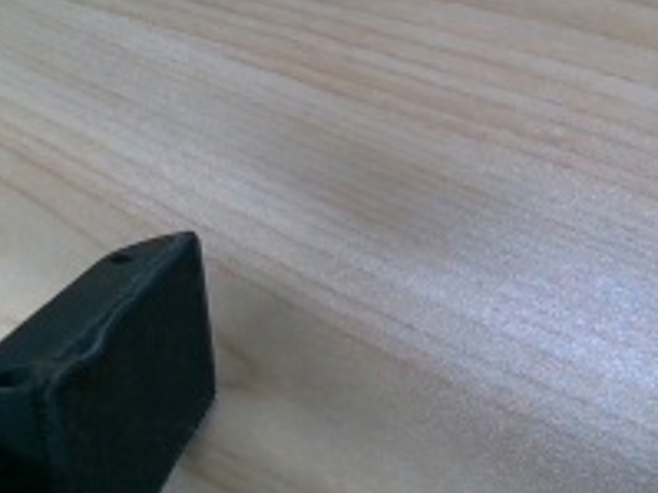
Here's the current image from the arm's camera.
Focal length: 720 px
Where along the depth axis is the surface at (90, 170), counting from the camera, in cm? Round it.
Close to 12 cm.

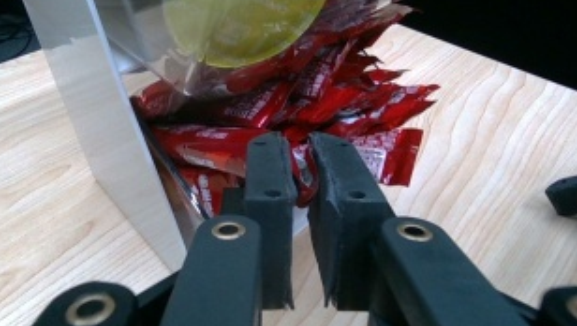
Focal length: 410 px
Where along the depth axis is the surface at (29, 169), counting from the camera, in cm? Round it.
Close to 27 cm.

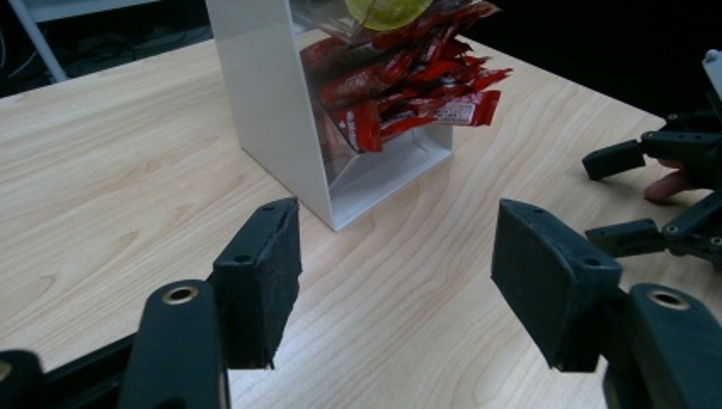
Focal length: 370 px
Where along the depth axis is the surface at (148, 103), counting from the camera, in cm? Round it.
Close to 35 cm.

